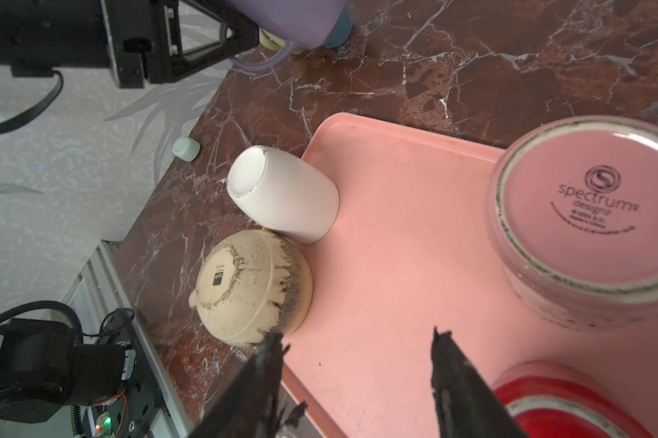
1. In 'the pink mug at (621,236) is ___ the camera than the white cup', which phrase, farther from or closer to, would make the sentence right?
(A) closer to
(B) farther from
(A) closer to
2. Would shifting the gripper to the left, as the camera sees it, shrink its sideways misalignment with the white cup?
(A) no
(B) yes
(B) yes
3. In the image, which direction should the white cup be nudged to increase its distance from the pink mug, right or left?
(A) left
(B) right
(A) left
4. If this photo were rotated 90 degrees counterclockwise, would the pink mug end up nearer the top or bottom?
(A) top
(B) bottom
(A) top
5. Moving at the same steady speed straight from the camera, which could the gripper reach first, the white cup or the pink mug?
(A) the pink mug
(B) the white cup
(A) the pink mug
